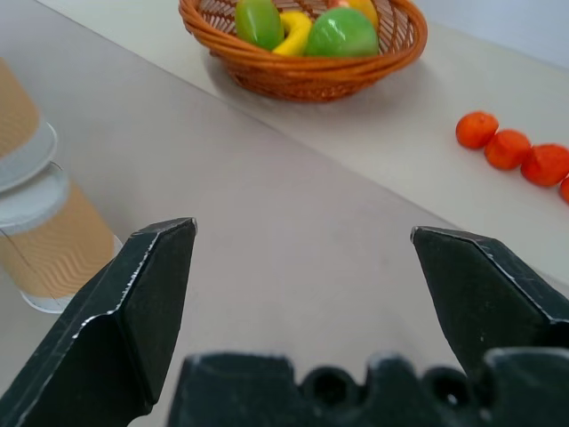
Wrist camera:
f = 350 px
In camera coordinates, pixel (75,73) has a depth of 412 mm.
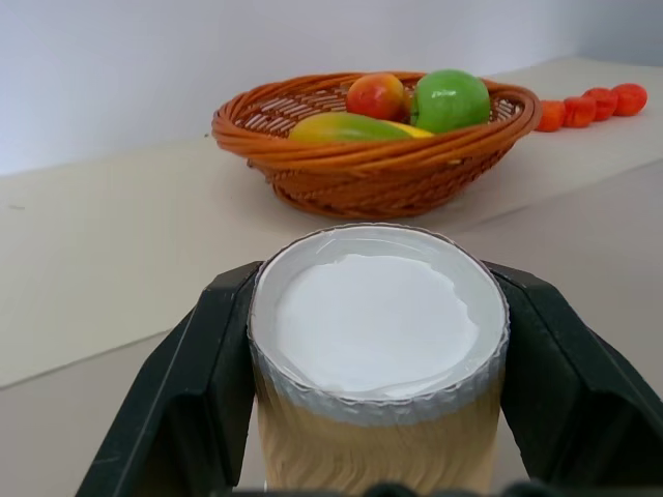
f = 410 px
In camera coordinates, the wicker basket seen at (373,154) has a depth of 253 mm.
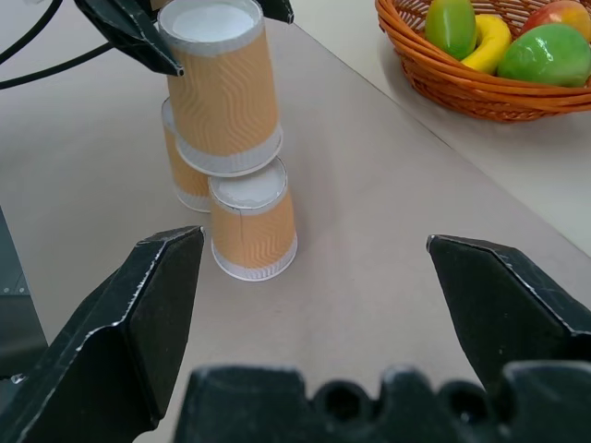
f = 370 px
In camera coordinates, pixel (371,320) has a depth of 272 mm.
